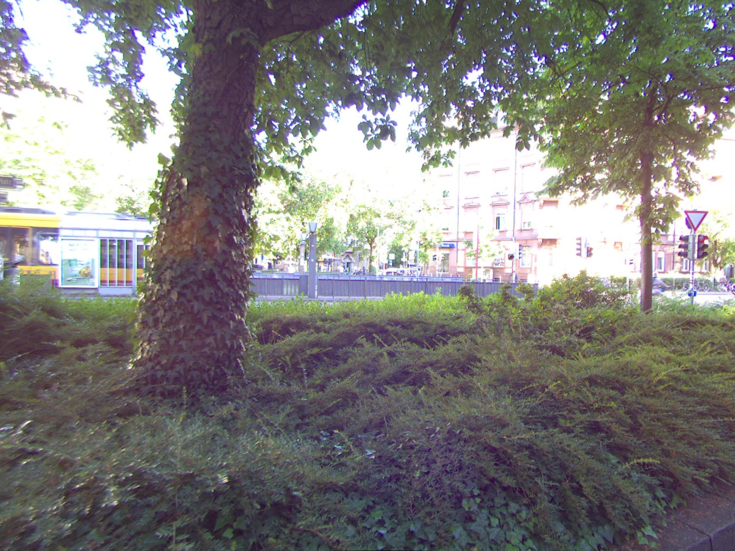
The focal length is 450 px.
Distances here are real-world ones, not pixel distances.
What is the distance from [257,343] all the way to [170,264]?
201cm

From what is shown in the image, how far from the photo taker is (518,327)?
5.28 metres

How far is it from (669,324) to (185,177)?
679 centimetres

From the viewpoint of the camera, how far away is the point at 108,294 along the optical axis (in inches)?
297

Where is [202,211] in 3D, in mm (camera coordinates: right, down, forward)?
(-1213, -455, 3405)

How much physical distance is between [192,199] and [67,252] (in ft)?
58.2

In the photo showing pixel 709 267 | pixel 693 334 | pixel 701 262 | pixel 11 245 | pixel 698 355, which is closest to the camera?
pixel 698 355

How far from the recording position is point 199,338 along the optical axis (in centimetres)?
345

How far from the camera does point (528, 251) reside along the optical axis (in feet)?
147

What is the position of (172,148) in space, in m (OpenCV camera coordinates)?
(-1.45, -0.91, 3.45)

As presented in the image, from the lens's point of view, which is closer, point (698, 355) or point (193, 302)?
point (193, 302)

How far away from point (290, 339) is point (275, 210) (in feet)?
107

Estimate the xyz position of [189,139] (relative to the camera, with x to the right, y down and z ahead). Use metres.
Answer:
(-1.32, -0.97, 3.44)

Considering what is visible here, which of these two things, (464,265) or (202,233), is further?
(464,265)

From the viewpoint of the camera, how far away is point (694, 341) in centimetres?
463

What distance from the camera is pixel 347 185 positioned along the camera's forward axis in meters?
36.9

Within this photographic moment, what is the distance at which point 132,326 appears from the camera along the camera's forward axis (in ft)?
11.2

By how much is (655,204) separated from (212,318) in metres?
9.52

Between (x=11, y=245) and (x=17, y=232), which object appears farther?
(x=11, y=245)

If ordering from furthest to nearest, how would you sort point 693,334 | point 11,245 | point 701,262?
point 701,262, point 11,245, point 693,334

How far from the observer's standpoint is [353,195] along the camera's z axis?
36.9 m

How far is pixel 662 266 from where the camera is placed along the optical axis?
46.0m

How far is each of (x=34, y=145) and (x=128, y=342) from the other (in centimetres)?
3860
